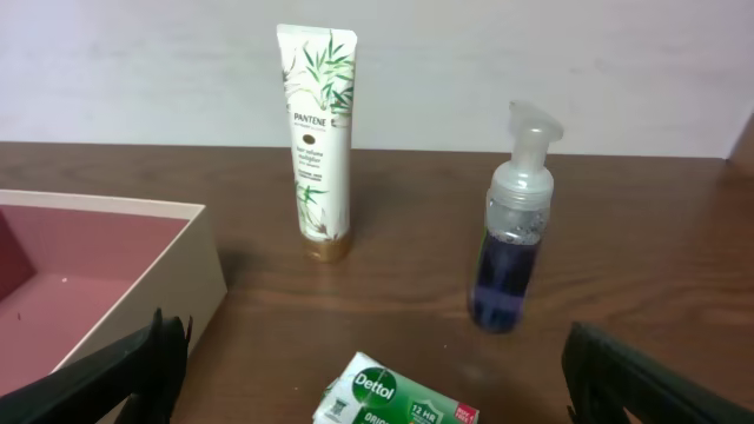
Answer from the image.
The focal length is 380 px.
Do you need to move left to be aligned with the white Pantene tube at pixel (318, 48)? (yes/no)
yes
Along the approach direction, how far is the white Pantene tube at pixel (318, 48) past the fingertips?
That'd be 24.1 cm.
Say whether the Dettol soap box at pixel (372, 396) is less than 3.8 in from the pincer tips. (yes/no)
no
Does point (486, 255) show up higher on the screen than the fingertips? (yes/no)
Yes.
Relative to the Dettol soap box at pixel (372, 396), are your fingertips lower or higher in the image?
The fingertips are higher in the image.
